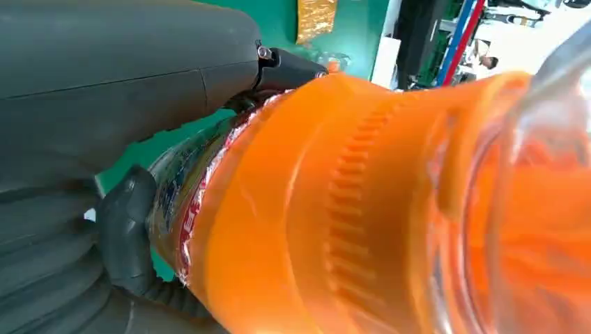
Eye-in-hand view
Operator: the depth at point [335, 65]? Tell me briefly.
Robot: 55.7 centimeters from the camera.
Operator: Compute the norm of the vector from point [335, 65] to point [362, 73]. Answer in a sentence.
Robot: The distance is about 27.0 centimeters.
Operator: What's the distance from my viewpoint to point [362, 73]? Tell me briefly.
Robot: About 80.0 centimeters from the camera.
